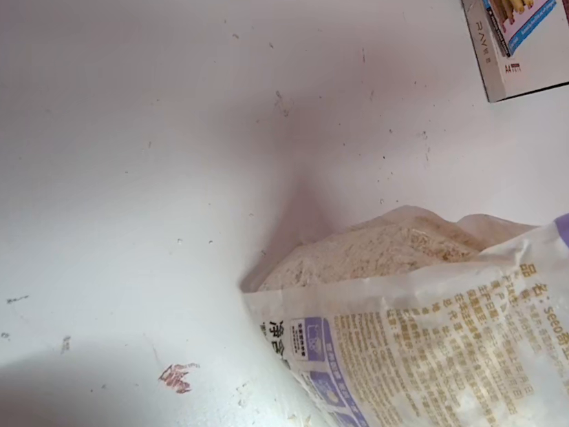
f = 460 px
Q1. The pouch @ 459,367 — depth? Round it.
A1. Approx. 16cm.

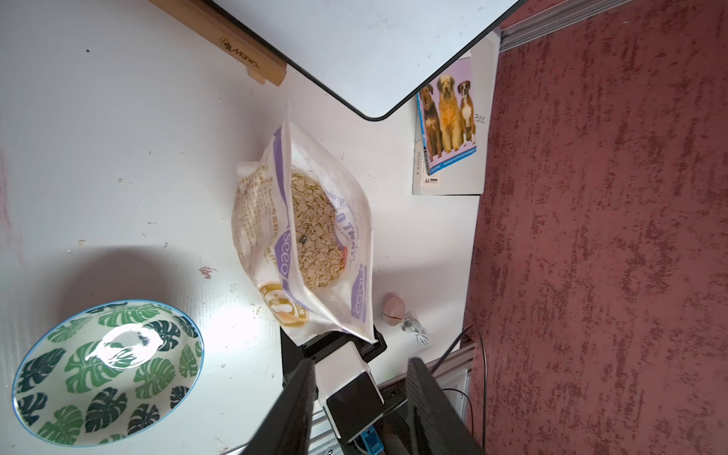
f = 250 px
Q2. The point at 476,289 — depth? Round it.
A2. Approx. 69cm.

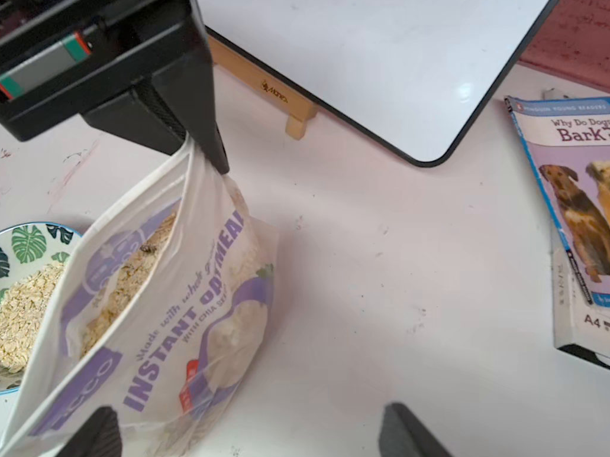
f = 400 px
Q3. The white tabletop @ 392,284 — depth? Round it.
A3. Approx. 39cm.

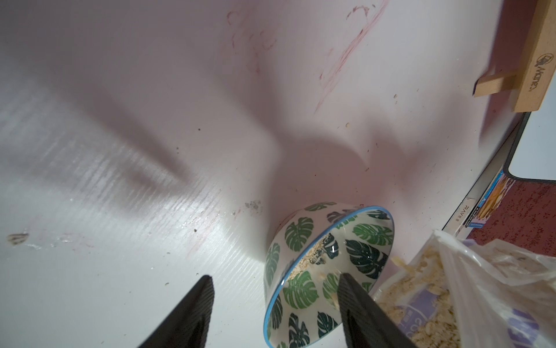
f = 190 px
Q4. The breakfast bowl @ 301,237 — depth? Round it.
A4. Approx. 12cm.

